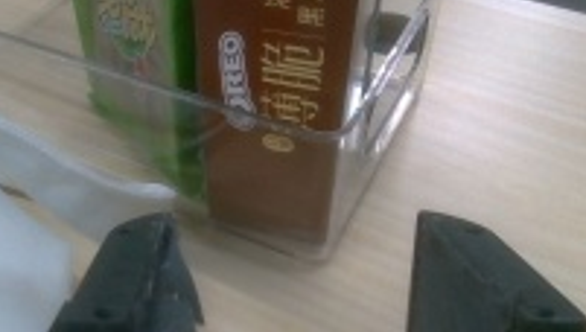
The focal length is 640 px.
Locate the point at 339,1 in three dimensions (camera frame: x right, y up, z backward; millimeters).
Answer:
(14, 50, -199)

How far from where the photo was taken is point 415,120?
13.99 inches

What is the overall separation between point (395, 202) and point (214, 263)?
93 millimetres

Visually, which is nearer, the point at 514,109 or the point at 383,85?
the point at 383,85

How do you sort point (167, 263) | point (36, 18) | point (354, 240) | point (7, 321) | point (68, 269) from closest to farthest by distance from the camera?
point (167, 263) → point (7, 321) → point (68, 269) → point (354, 240) → point (36, 18)

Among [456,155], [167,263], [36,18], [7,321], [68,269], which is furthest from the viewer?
[36,18]

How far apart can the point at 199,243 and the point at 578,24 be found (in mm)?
292

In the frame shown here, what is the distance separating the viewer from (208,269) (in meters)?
0.276

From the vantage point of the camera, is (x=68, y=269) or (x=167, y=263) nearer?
(x=167, y=263)

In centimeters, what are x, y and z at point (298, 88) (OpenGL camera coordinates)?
(0.1, 2.6, -22.3)

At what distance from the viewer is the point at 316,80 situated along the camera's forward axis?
219mm

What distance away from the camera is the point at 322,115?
22.9 cm

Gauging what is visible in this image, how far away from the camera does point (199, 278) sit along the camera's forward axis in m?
0.273

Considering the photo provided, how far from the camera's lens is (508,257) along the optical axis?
87 millimetres

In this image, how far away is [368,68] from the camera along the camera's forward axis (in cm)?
23.9

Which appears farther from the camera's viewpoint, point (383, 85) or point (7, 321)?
point (383, 85)

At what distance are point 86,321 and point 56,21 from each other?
387mm

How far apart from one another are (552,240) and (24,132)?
23.6cm

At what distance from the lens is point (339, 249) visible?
0.289 metres

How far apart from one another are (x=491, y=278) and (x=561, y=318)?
0.41 inches

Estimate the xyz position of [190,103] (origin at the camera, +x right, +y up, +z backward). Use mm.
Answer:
(-39, 24, -241)

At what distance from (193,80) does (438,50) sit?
0.199m

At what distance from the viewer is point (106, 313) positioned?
71 mm
